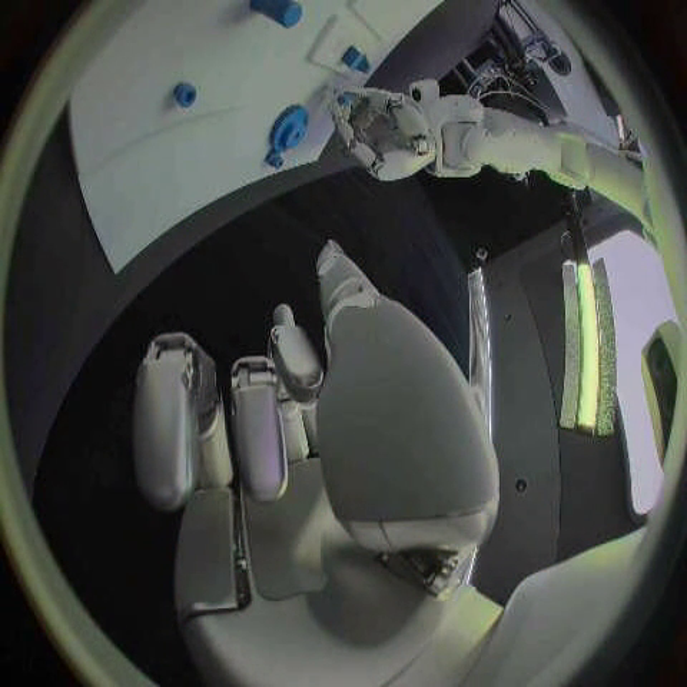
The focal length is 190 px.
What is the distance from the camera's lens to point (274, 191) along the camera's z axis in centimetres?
35.0

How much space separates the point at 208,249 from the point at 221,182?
0.105 m

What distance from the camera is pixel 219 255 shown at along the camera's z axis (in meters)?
0.275

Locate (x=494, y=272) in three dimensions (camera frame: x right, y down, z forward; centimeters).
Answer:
(228.2, -82.2, 224.5)

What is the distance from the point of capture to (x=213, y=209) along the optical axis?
0.815ft

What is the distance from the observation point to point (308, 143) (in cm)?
27.0

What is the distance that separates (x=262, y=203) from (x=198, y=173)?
20.9 cm

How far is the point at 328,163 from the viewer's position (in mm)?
490

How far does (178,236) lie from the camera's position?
20.6cm

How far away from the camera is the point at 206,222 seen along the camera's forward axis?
0.243 m

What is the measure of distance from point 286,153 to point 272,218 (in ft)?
0.410

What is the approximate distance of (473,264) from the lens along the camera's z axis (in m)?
2.604

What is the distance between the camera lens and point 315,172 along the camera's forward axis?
17.72 inches

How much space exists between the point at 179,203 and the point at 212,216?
11.3 cm

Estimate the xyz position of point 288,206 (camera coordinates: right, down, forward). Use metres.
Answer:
(-0.116, -0.246, 0.390)

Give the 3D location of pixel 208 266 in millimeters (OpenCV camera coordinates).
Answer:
(-211, -97, 260)
